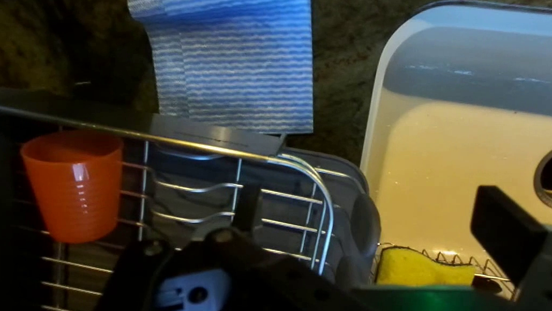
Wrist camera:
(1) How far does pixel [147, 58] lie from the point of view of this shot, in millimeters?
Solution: 408 mm
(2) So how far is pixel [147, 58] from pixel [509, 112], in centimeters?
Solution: 51.1 cm
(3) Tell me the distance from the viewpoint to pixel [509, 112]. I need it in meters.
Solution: 0.577 m
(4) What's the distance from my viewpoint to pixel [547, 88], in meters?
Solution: 0.551 m
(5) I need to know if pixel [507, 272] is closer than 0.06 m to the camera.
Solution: no
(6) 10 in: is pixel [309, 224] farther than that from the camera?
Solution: yes
